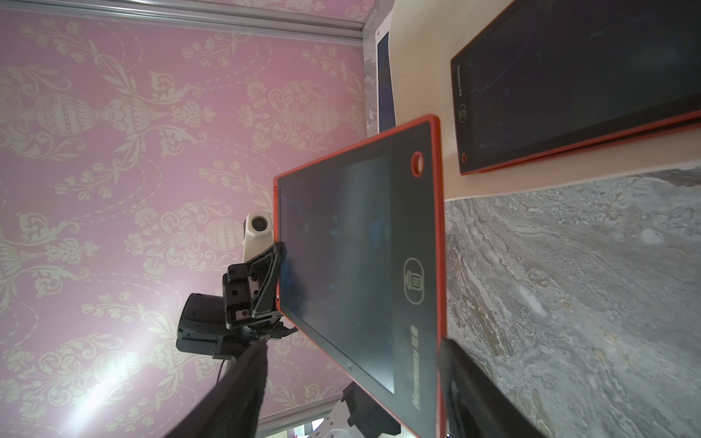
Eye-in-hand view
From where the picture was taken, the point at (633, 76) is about 16.5 cm away.
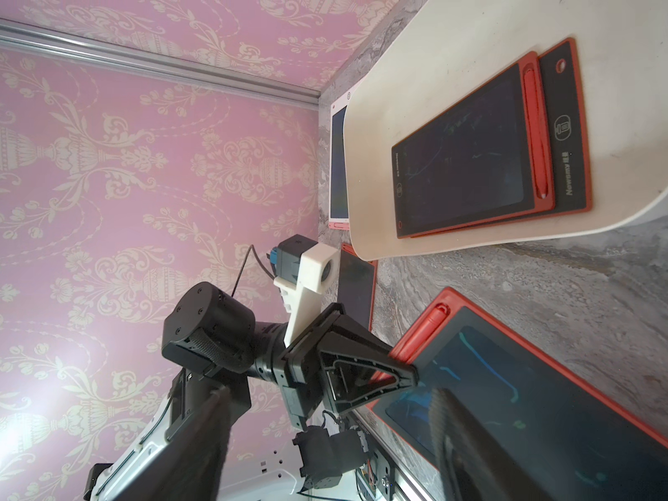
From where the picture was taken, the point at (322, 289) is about 23.5 cm away.
